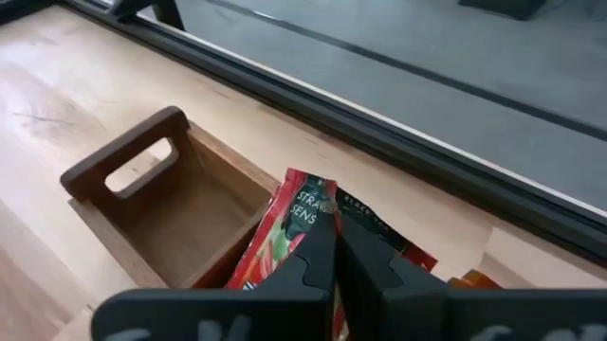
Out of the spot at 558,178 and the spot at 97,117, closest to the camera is the spot at 97,117.
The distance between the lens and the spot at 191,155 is 19.3 centimetres.
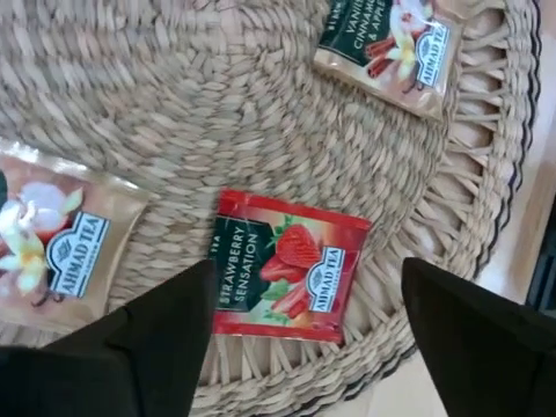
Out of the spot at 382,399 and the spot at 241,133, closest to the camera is the spot at 241,133.
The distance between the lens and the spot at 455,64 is 20.1 centimetres.
